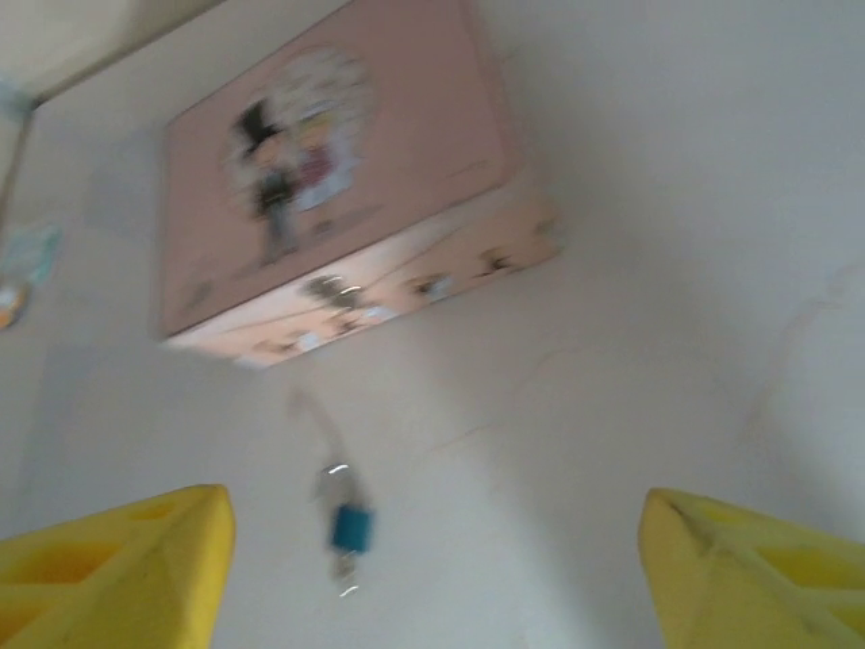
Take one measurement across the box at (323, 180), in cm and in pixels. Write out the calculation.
True size ≈ 18.8 cm
Opposite edges: (274, 53), (378, 322)
Size in the image = √((378 - 274)² + (322 - 53)²) = 288 px
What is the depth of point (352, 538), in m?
0.307
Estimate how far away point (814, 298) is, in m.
0.240
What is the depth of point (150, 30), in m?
0.652
